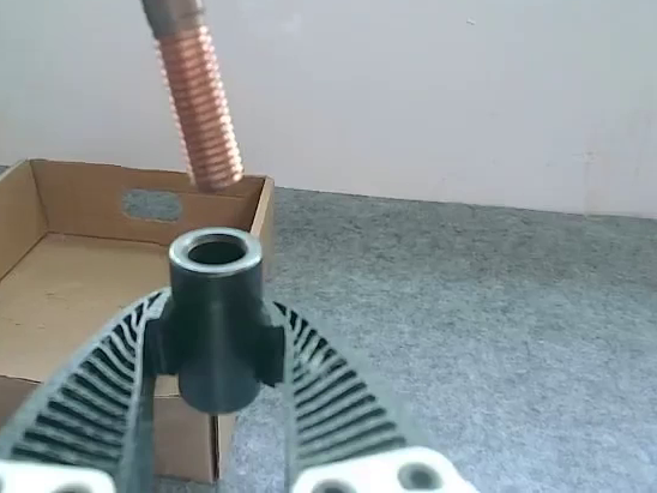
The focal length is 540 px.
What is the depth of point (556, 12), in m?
0.382
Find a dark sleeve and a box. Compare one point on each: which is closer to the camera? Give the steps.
Dark sleeve: at (214, 314), depth ≈ 10.9 cm
Box: at (84, 277), depth ≈ 37.3 cm
Depths: 10.9 < 37.3
Closer: dark sleeve
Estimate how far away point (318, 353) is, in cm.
10.3
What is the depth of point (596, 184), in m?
0.444
